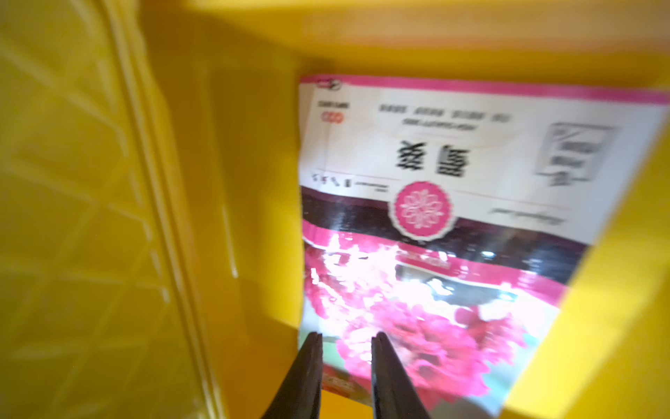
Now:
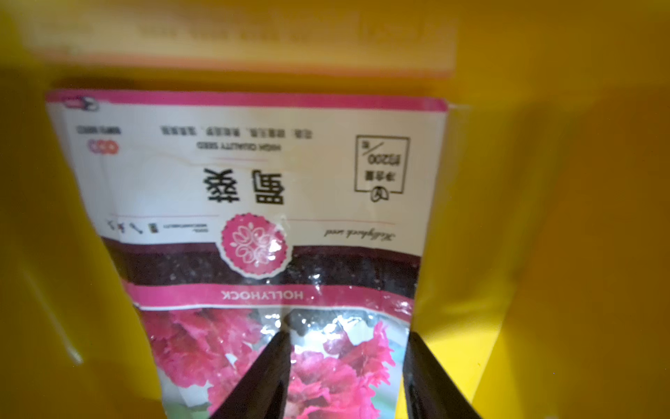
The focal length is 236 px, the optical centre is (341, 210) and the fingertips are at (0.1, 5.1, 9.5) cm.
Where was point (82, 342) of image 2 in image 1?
[241, 262]
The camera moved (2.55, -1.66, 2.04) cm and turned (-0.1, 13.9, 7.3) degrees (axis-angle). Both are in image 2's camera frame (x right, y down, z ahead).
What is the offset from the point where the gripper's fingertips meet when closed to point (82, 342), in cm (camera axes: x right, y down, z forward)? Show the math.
Match in image 1: (241, 262)
Lens distortion: small
Without the rotation = (241, 262) rotated by (0.1, -13.9, -7.3) degrees = (173, 287)
Shift in x = 173 - 82 = 91 px
Pixels from centre = 173 - 341 = -168 px
Depth = (focal length · move right - pixels from centre · move ahead) / shift = (236 · 2.55 - (-168) · 2.04) / 91 = (601.8 - (-342.72)) / 91 = 944.52 / 91 = 10.4 cm
Right of the camera ≈ -11.5 cm
Down from the camera ≈ 5.4 cm
Offset = (right, down, depth) - fingertips = (-11.5, 5.4, 10.4) - (0.1, 5.1, 9.5) = (-11.6, 0.3, 0.9) cm
Between the fingers? no
